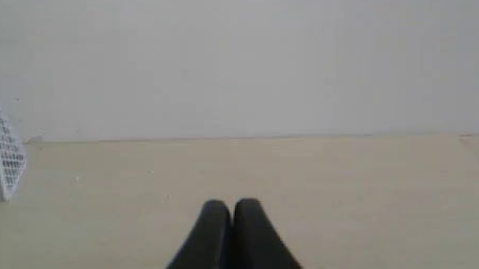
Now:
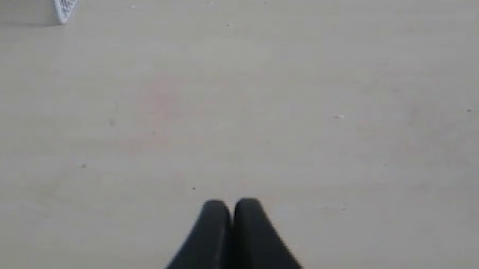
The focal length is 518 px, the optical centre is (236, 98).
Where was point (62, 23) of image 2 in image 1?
[7, 200]
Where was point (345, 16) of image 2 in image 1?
[274, 182]
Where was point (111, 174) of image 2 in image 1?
out of view
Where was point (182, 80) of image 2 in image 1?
[123, 260]
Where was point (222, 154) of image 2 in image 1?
out of view
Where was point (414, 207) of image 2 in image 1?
out of view
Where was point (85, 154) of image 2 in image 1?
out of view
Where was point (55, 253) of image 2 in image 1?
out of view
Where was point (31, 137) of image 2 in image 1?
out of view
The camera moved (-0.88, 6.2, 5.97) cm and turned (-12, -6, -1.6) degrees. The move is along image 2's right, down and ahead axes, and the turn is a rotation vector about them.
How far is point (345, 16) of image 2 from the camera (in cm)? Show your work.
Same point in image 1: (274, 182)
Lens distortion: small
Corrected for the turn = (274, 182) rotated by (12, 6, 1.6) degrees = (328, 75)
Parallax in y = 75 - 16 = 59 px
Pixels from centre = 75 - 98 = -23 px
Depth = (focal length * move down - pixels from centre * move ahead) / parallax = (518 * 6.2 - (-23) * 5.97) / 59 = (3211.6 - (-137.31)) / 59 = 3348.91 / 59 = 56.8 cm
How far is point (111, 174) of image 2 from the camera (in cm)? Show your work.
Same point in image 1: out of view, so can't triangulate
Estimated depth ~ 38.0 cm
